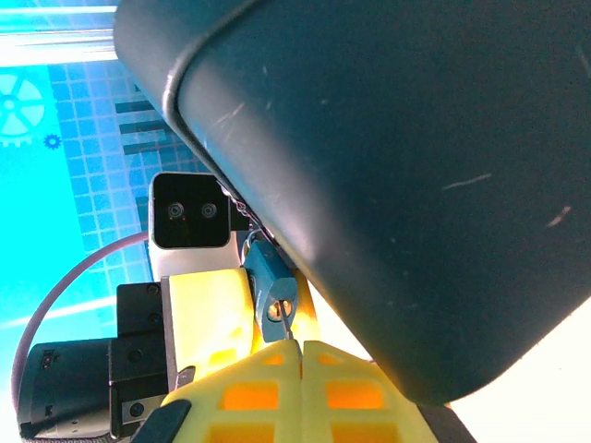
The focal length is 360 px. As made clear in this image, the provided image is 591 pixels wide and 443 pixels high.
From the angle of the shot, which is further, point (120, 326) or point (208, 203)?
point (208, 203)

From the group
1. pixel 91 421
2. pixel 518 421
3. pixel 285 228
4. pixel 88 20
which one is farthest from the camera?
pixel 88 20

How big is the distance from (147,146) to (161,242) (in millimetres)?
615

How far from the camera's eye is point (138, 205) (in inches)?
28.66

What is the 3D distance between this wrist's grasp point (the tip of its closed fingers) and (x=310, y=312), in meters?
0.040

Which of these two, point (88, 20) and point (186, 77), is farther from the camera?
point (88, 20)

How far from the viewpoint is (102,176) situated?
2.339ft

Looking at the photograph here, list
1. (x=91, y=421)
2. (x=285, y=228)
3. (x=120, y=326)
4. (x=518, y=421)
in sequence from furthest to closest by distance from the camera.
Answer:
(x=518, y=421)
(x=91, y=421)
(x=120, y=326)
(x=285, y=228)

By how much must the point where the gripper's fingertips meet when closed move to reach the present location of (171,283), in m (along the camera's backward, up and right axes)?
(-0.036, 0.014, -0.046)

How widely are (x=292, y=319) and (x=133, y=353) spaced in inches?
3.64

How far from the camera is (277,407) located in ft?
0.201

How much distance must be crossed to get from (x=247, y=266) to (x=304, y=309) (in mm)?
26

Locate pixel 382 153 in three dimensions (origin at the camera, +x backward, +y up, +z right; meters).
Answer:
(-0.059, 0.012, 0.014)

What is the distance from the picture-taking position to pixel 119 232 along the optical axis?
0.717 metres

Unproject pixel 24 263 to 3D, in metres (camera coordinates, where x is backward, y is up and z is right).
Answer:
(-0.673, -0.072, -0.512)

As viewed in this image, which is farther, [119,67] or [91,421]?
[119,67]

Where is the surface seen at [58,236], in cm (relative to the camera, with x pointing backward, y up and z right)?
(-68.9, -2.2, -45.9)

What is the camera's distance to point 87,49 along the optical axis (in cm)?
69.5

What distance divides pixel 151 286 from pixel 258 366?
0.123 meters

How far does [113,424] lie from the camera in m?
0.160

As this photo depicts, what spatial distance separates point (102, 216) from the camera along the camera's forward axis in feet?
2.332

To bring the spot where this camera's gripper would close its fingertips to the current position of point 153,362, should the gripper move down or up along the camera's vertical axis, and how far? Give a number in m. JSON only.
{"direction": "down", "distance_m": 0.030}

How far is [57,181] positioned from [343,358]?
0.783 m

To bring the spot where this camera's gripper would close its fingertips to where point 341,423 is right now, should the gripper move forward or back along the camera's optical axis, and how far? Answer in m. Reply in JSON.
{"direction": "back", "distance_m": 0.035}

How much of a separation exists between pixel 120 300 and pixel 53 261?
0.640 metres

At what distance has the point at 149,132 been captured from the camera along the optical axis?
0.738 metres

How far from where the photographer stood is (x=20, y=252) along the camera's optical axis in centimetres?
67.2
